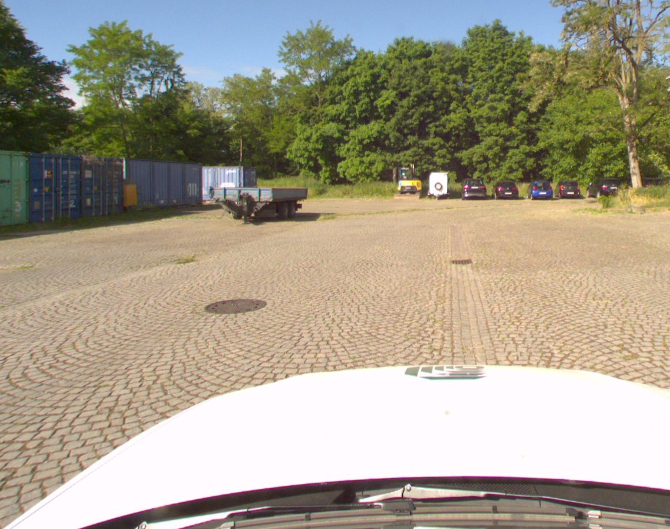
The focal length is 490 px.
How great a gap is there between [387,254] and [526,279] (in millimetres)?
3769

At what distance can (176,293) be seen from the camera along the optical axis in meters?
7.71

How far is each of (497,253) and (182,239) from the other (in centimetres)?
941

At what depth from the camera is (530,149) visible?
4569cm

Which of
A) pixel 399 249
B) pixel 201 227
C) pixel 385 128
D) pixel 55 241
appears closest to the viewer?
pixel 399 249

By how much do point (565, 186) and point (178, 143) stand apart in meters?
36.8

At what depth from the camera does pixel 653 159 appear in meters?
45.7

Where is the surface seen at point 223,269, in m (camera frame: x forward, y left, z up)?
(9.82, 1.96, -0.03)

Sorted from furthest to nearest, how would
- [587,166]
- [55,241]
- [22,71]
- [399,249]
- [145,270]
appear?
[587,166]
[22,71]
[55,241]
[399,249]
[145,270]

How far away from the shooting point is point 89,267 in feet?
36.8

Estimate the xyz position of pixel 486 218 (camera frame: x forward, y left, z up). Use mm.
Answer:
(19567, -6367, 1820)

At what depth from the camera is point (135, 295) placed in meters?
7.88

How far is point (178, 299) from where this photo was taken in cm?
738

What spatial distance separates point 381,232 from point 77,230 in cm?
1063

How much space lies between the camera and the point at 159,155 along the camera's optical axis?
2075 inches

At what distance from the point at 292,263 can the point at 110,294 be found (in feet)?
9.73

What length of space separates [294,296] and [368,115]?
44.0 m

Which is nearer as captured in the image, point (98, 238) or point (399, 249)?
point (399, 249)

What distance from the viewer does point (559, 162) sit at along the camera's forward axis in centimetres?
4426

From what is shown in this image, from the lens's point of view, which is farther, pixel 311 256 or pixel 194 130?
pixel 194 130

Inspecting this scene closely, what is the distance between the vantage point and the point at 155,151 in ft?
168

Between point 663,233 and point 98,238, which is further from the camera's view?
point 98,238

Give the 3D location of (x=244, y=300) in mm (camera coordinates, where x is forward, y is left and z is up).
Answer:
(7027, 1115, -428)
